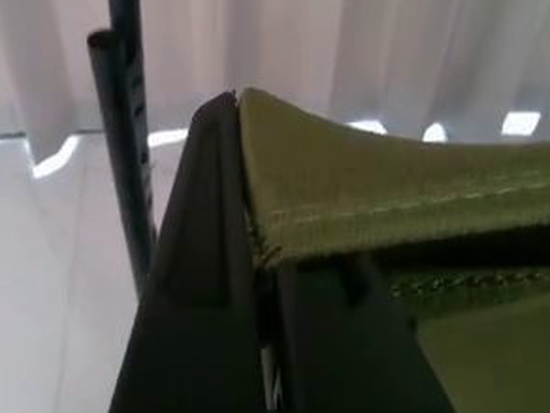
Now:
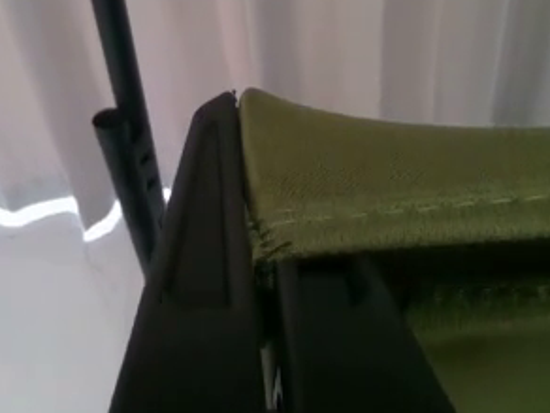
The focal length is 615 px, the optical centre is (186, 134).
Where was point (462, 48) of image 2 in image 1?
[419, 8]
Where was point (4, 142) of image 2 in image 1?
out of view
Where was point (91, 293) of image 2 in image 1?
[38, 233]
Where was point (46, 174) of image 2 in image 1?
out of view
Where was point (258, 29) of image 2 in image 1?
out of view
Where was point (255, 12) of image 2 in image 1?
out of view
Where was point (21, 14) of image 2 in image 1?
out of view
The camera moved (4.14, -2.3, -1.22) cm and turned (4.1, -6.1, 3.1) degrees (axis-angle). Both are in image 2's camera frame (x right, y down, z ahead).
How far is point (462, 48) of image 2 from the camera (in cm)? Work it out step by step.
In image 1: (419, 8)
Lens distortion: small
With the camera's turn undone = (419, 8) rotated by (-4.1, 6.1, -3.1) degrees = (487, 34)
Disparity in x = 487 - 462 = 25 px
Pixels from centre = 487 - 186 = 301 px
Depth = (focal length * move right - pixels from centre * move ahead) / disparity = (615 * 4.14 - 301 * (-1.22)) / 25 = (2546.1 - (-367.22)) / 25 = 2913.32 / 25 = 116.5 cm
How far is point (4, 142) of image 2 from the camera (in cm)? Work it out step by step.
In image 1: out of view, so can't triangulate
Depth: about 132.5 cm
